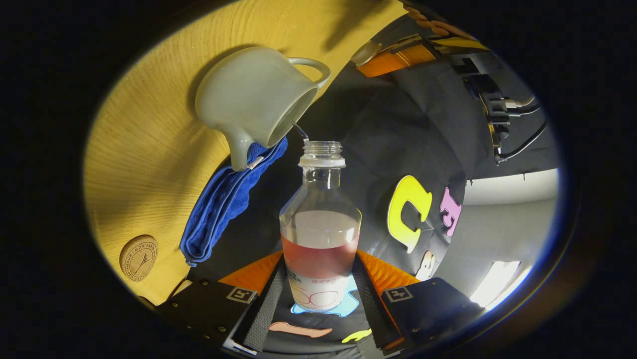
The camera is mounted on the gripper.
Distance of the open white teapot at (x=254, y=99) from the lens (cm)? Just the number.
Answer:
7.0
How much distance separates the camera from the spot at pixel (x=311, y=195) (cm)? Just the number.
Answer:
10.2
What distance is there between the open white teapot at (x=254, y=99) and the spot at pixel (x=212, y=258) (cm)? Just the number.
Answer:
50.6
